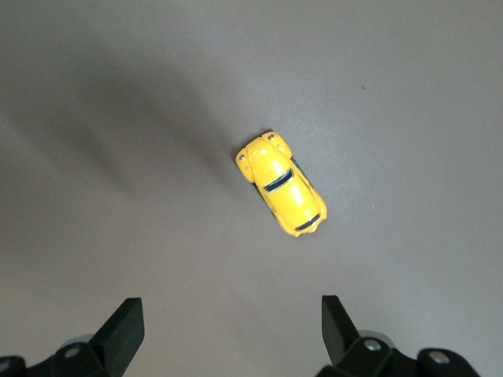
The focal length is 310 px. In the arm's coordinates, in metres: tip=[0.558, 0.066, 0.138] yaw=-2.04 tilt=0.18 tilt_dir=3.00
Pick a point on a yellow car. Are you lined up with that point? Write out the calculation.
Yellow car: pixel (266, 162)
Going straight down, the gripper lands at: (232, 212)
Error right in the picture ~ 0.028 m
Error up in the picture ~ 0.056 m
Picture right, in the arm's axes = (cos(yaw), sin(yaw)) = (cos(-2.04), sin(-2.04)) = (-0.452, -0.892)
Picture up, in the arm's axes = (-sin(yaw), cos(yaw)) = (0.892, -0.452)
Move = error right * picture right + error up * picture up = 0.028 * (-0.452, -0.892) + 0.056 * (0.892, -0.452) = (0.037, -0.050) m
Goal = tip + move = (0.558, 0.066) + (0.037, -0.050) = (0.595, 0.016) m
Distance to move = sqrt(0.037**2 + (-0.050)**2) = 0.062 m
Lined up (within 0.02 m)? 0.062 >= 0.02, so no
